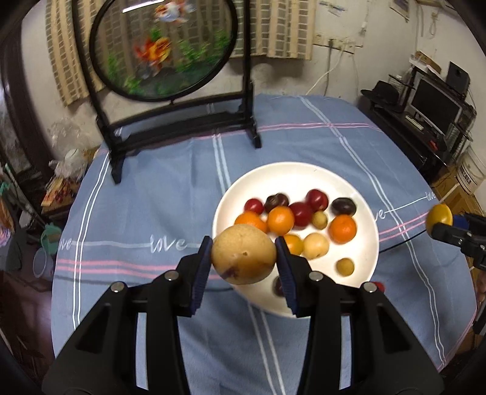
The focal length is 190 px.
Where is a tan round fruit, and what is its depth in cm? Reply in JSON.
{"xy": [243, 254], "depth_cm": 10.1}
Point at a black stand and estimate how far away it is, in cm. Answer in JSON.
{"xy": [225, 121], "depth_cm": 42.2}
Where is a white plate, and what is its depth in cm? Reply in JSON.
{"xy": [294, 179], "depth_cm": 32.7}
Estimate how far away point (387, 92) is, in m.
0.78
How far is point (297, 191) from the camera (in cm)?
31.9
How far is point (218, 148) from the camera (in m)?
0.41
